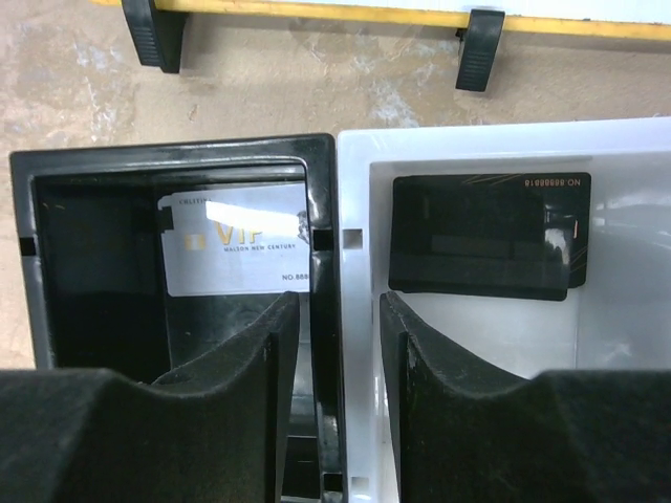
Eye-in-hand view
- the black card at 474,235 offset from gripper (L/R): right 6.4 centimeters
